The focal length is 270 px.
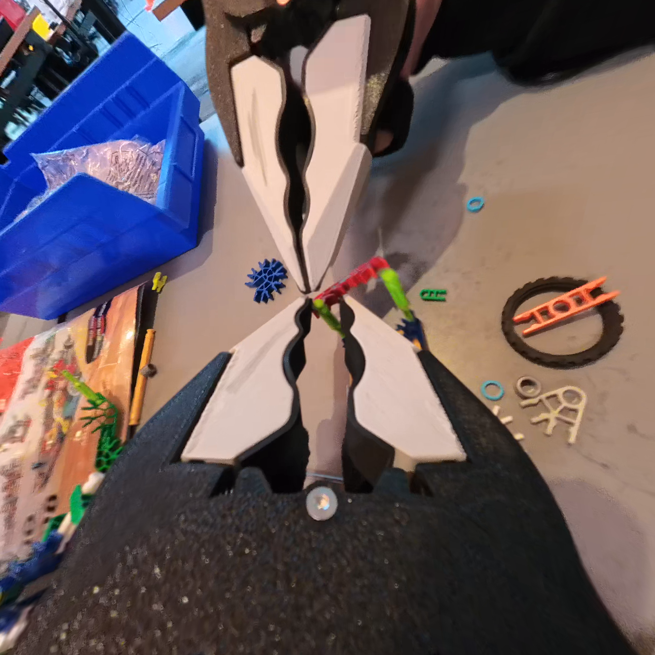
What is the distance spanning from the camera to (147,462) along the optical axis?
0.203 ft

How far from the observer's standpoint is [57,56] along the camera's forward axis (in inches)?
73.74

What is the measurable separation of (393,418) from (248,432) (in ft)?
0.12

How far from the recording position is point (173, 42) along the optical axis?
117.35 inches

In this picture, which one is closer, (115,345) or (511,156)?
(511,156)

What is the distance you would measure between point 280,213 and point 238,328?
0.12 m

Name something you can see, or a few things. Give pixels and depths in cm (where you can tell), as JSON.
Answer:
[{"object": "teal ring", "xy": [492, 390]}, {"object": "dark blue snowflake connector", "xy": [267, 280], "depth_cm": 21.7}, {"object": "printed orange instruction sheet", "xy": [53, 372], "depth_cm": 30.5}, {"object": "red-and-lime rod assembly", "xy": [354, 278], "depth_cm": 13.8}, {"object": "clear crinkled bag", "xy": [106, 166]}, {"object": "blue plastic bin", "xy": [106, 227], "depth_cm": 23.6}]

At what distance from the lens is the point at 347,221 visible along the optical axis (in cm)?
12.6

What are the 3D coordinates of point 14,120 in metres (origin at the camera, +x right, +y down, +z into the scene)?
(-2.372, -1.566, 2.080)

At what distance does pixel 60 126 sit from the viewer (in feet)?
1.10

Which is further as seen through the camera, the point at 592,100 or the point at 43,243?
the point at 43,243

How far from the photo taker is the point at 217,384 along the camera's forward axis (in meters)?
0.08

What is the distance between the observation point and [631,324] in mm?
122

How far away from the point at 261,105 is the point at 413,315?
125mm

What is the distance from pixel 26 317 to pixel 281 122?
0.52 meters

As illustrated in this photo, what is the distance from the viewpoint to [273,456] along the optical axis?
0.224ft

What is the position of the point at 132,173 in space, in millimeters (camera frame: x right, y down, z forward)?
(-208, -165, 293)

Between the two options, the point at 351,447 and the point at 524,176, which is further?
the point at 524,176
